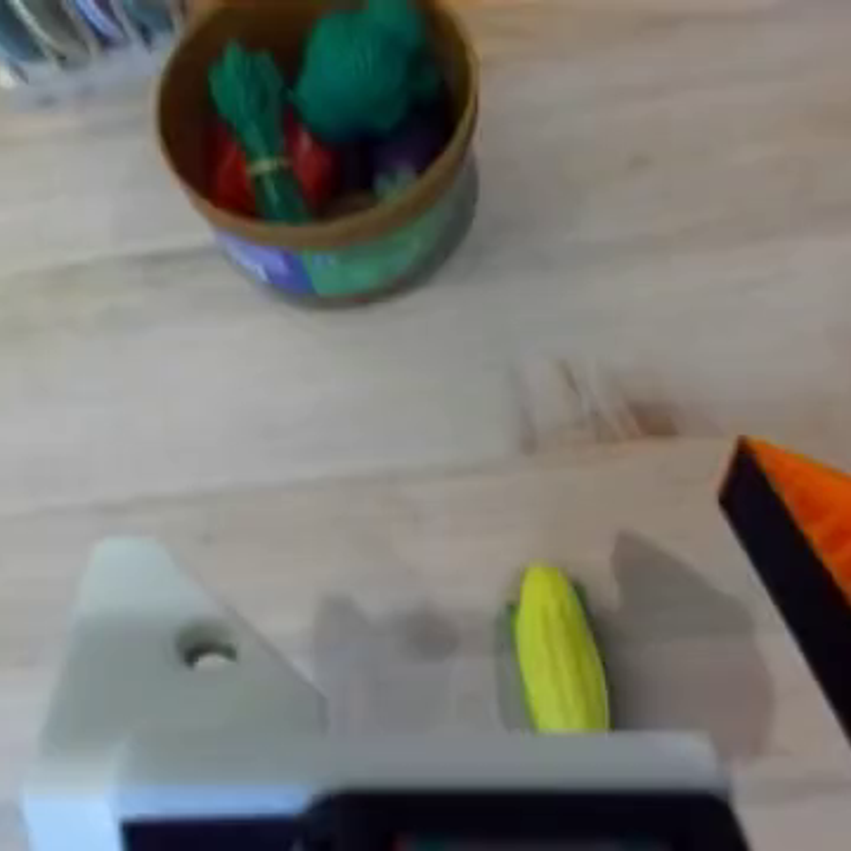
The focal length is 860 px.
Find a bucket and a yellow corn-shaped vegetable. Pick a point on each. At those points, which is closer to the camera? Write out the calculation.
Bucket: pixel (327, 143), depth ≈ 39.8 cm
Yellow corn-shaped vegetable: pixel (561, 651), depth ≈ 34.9 cm
Comparison: 34.9 < 39.8
Answer: yellow corn-shaped vegetable
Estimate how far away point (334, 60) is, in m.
0.361
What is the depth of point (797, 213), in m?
0.414
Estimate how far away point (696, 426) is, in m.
0.393
